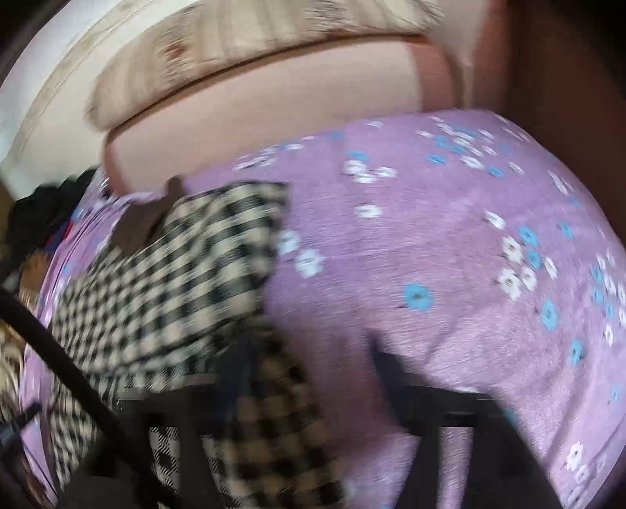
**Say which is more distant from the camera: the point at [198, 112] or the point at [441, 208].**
the point at [198, 112]

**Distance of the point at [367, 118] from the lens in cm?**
33.2 cm

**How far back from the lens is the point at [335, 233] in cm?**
20.6 cm

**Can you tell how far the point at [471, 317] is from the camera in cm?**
13.7 cm

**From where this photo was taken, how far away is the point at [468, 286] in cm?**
14.9 cm

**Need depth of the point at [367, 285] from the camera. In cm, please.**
17.2 cm

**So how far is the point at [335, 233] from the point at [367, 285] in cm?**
5.8 cm

